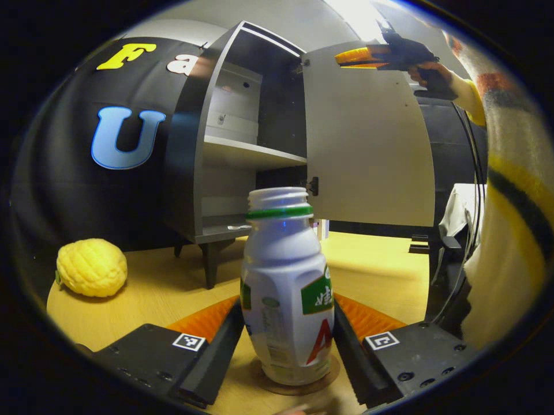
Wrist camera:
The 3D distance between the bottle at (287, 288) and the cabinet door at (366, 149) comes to 46.7 centimetres.
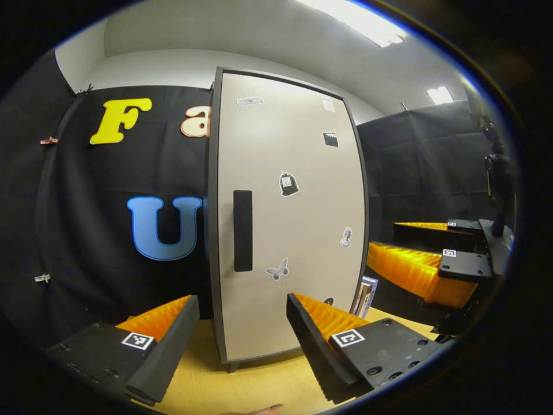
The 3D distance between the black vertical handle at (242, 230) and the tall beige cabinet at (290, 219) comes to 10.5 centimetres.
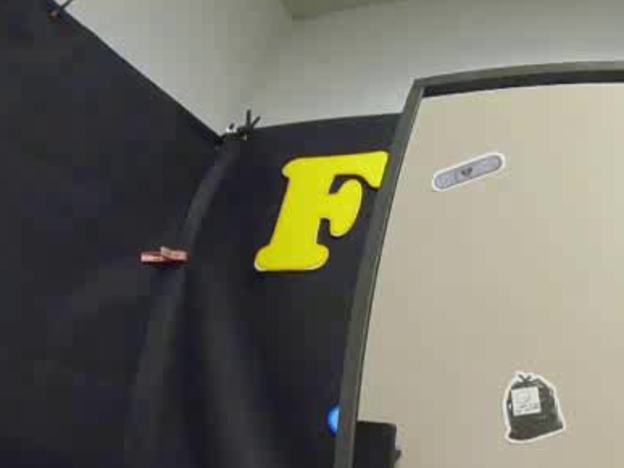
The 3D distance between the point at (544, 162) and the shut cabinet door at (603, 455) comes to 26.3 centimetres.
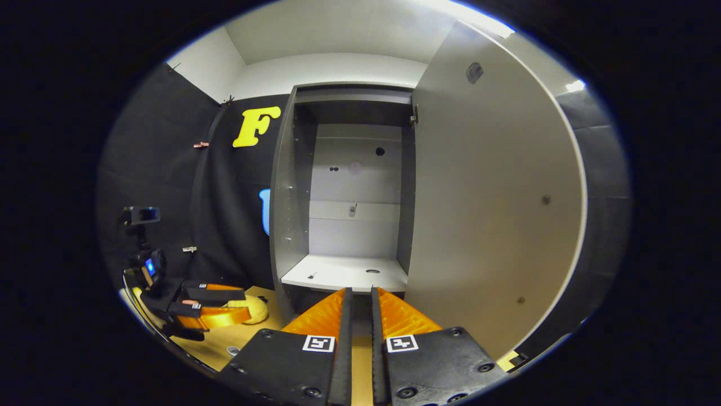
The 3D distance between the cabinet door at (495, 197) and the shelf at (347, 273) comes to 45.4 centimetres.
